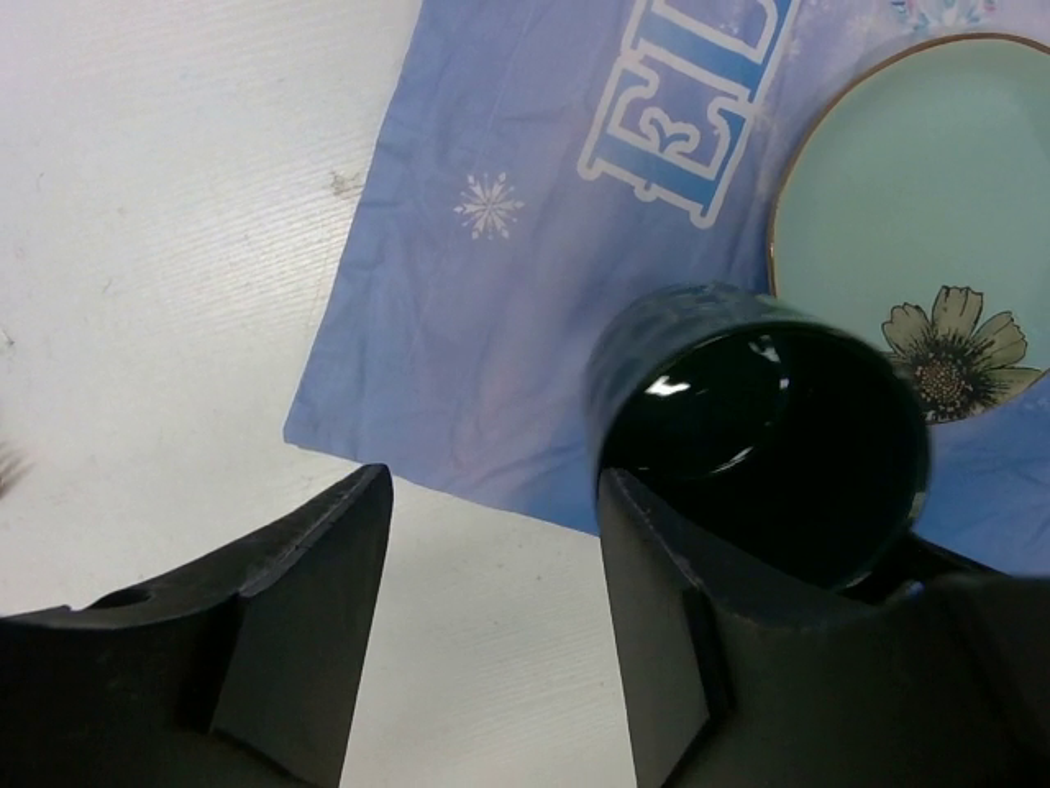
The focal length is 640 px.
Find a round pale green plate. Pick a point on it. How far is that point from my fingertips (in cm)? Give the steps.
Where the fingertips would meet: pixel (494, 477), depth ≈ 14.9 cm
Round pale green plate: pixel (909, 225), depth ≈ 34.3 cm
Forward = object depth - fingertip depth = 34.3 - 14.9 = 19.4 cm
Right of the fingertips ≈ 21.7 cm
Down from the fingertips ≈ -11.3 cm
Total distance = √(forward² + right² + down²) = √(19.4² + 21.7² + (-11.3)²) = 31.2 cm
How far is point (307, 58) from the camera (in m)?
0.303
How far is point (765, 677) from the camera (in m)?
0.055
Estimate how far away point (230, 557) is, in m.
0.090
